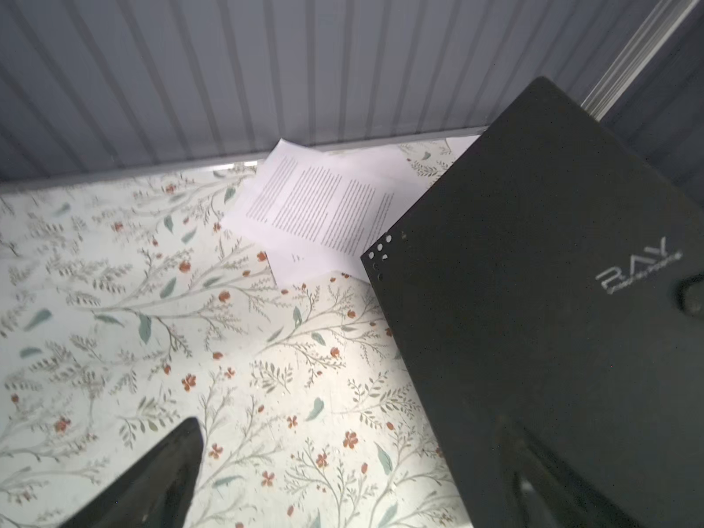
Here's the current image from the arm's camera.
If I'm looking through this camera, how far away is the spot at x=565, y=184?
22.4 centimetres
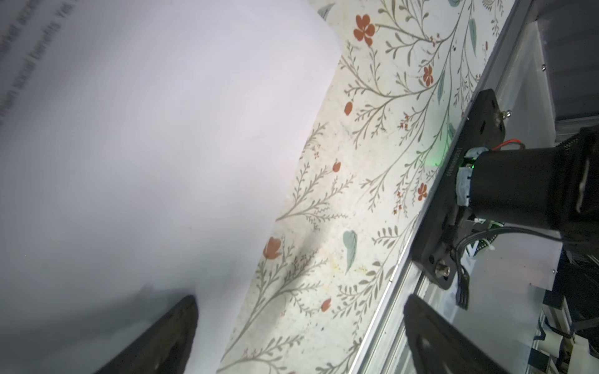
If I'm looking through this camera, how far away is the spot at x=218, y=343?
10.4 centimetres
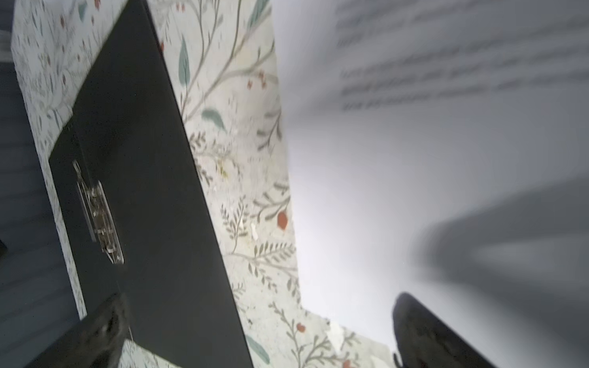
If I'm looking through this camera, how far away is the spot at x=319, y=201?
13.8 centimetres
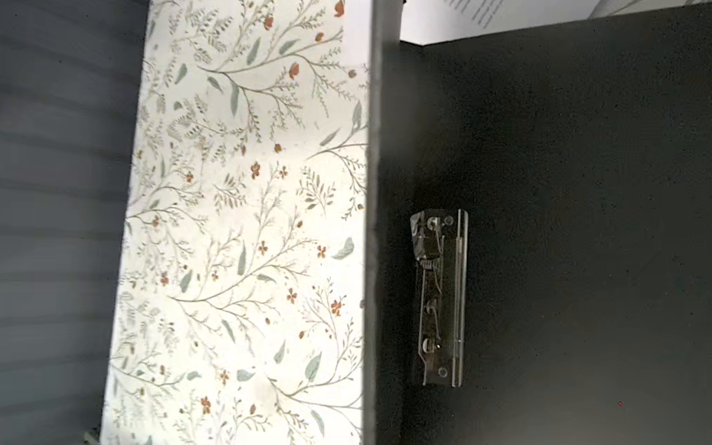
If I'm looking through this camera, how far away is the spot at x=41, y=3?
63.6 centimetres
